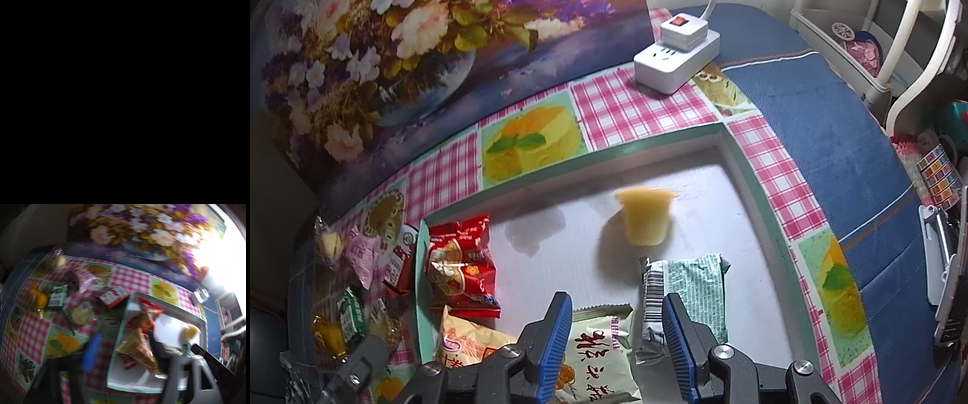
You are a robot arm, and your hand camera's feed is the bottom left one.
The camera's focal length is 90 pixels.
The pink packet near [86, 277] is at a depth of 22.7 cm.
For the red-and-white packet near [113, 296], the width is 4.1 cm.
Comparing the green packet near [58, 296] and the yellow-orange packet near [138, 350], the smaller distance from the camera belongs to the yellow-orange packet.
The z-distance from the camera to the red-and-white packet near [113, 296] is 22.6 cm.
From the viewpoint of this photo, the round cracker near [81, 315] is 19.7 cm away.
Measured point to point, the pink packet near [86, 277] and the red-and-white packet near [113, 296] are 9.1 cm apart.
